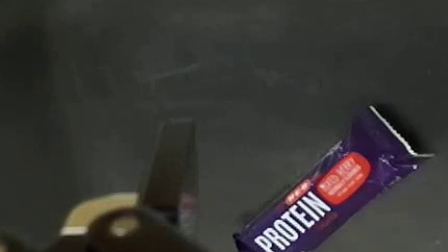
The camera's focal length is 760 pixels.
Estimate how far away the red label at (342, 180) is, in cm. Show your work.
Physical size ≈ 3.5 cm
Opposite edges: (324, 198), (365, 159)
Size in pixels = √((365 - 324)² + (198 - 159)²) = 57 px
Depth = focal length × physical size / size in pixels = 760 × 3.5 / 57 = 46.7 cm
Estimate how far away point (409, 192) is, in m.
0.47
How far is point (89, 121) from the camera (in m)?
0.49
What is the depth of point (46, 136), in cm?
46.3
